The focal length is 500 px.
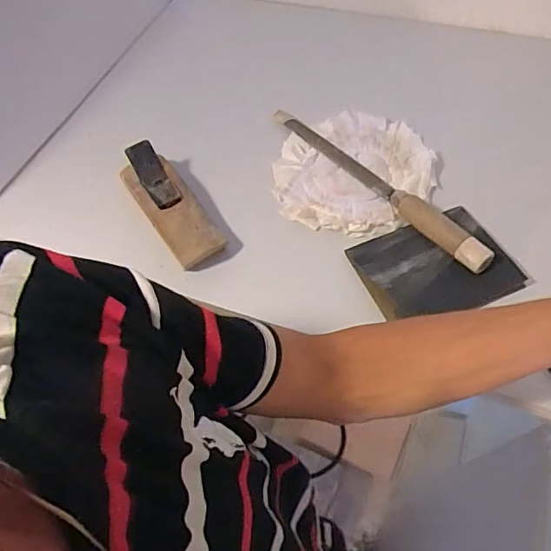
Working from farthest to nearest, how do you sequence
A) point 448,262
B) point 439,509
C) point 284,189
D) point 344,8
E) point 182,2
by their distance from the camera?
point 439,509, point 182,2, point 344,8, point 284,189, point 448,262

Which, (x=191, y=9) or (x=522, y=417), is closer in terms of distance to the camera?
(x=191, y=9)

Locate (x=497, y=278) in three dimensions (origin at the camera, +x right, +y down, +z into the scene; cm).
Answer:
(21.0, 0.3, 47.7)

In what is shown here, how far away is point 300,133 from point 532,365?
374 mm

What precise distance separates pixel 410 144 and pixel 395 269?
0.586ft

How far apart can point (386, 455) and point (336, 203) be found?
1.570m

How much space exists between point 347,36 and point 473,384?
653mm

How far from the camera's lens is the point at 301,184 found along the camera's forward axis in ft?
1.868

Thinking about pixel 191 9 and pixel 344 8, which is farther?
pixel 191 9

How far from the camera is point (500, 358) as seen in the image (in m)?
0.358

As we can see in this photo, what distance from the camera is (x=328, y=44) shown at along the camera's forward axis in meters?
0.848

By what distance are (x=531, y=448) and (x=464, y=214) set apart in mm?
1376

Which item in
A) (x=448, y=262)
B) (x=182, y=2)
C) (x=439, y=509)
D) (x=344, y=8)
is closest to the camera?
(x=448, y=262)

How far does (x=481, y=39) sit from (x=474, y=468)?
1.417m

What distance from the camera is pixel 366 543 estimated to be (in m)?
1.682

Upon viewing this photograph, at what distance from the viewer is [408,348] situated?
0.377 metres

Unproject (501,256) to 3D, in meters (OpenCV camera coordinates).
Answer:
(0.216, -0.018, 0.483)

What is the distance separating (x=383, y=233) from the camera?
528 millimetres

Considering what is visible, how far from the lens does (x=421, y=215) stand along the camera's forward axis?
0.513 m

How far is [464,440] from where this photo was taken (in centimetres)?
176.4

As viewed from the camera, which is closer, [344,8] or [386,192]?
[386,192]

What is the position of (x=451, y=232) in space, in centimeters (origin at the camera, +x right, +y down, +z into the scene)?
(17.2, -4.2, 49.3)

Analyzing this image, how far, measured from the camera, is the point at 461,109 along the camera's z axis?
0.791 metres
